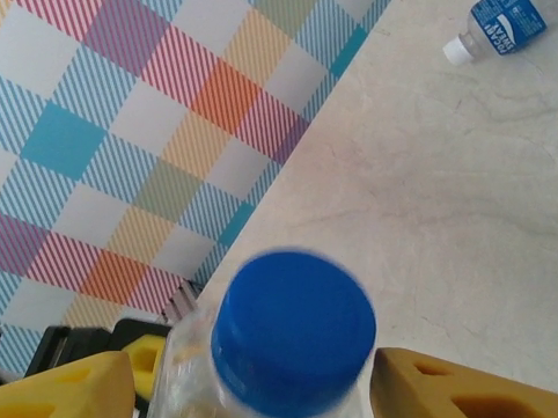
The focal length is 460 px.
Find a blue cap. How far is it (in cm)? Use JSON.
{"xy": [293, 331], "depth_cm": 8.2}
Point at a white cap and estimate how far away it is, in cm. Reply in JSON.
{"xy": [459, 56], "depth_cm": 49.2}
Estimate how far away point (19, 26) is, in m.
0.55
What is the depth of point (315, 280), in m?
0.09
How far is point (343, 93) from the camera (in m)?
0.68
